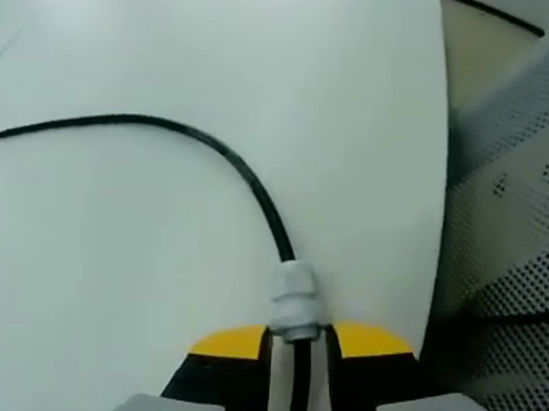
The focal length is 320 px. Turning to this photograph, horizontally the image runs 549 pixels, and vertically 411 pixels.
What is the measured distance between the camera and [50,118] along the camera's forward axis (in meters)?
0.214

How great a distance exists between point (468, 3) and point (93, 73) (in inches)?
102.86

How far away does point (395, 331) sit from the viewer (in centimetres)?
13.9

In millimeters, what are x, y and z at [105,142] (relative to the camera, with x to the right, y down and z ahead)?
(-120, -42, 197)

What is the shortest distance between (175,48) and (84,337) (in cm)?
22.9

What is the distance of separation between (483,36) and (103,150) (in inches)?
88.93

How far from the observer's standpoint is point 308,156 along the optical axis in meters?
0.184

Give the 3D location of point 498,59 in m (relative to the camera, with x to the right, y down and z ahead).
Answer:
(1.369, -0.882, 1.424)

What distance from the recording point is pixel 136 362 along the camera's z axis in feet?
0.450

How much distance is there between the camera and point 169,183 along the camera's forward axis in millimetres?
181

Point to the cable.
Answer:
(115,120)

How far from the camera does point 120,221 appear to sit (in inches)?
6.73

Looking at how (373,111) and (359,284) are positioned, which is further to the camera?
(373,111)

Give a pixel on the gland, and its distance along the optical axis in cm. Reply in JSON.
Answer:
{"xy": [296, 304], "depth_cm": 11.8}

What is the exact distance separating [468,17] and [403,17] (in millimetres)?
2170

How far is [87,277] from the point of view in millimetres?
157

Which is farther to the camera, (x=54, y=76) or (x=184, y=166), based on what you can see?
(x=54, y=76)

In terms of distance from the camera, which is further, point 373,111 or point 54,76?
point 54,76

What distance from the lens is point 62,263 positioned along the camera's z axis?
0.161 metres
